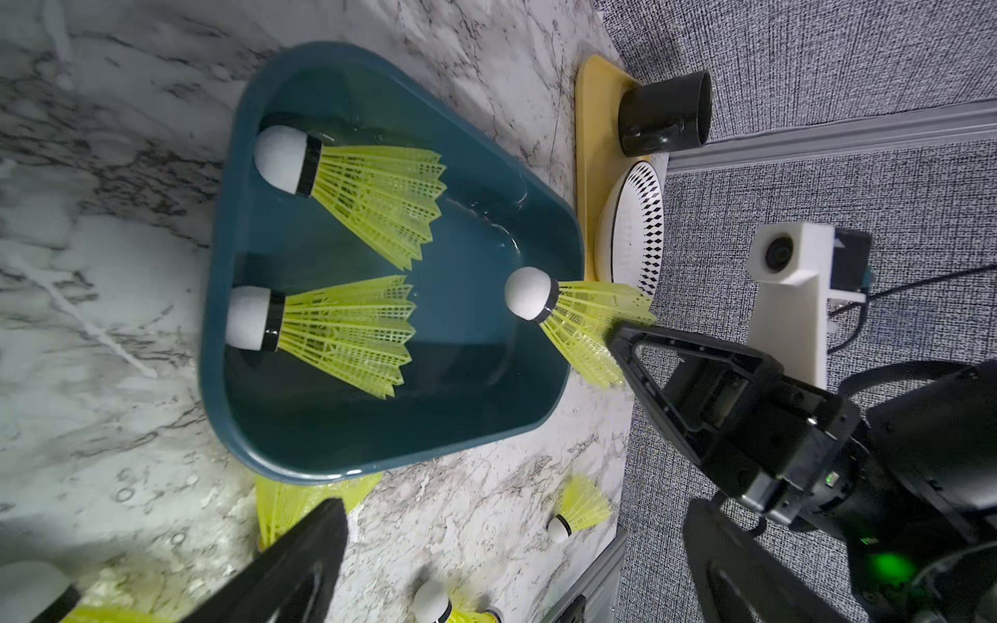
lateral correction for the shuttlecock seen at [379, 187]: left
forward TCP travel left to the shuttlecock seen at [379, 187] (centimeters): 11.0
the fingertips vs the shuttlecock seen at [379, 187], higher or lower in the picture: lower
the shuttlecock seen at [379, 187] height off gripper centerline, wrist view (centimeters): up 6.5
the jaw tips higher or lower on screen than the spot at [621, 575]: higher
